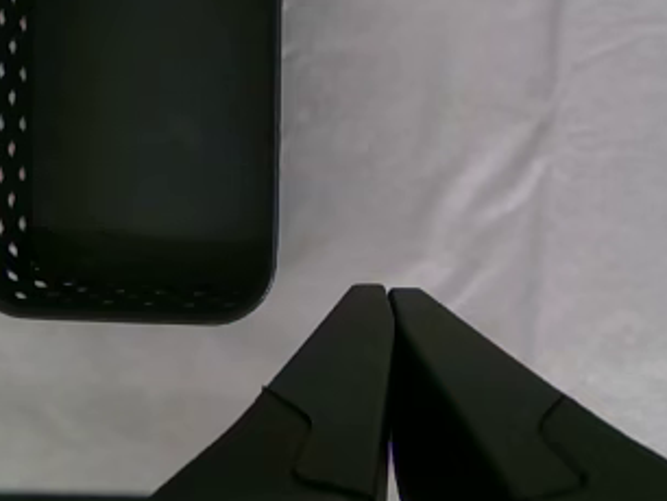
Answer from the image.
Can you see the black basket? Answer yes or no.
yes
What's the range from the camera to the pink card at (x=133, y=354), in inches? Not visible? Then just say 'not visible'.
not visible
